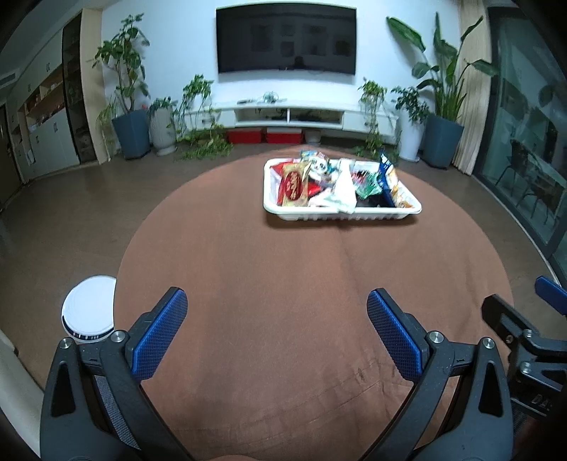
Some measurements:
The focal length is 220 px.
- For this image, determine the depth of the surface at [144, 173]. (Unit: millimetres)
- 1811 mm
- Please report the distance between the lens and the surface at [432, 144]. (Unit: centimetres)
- 194.4 cm
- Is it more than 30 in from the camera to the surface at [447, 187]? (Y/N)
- Y
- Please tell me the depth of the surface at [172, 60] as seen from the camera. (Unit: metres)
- 1.725 m
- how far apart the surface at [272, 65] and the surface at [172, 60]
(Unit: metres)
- 1.159 m
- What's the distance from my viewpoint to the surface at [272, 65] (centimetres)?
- 186.8 cm
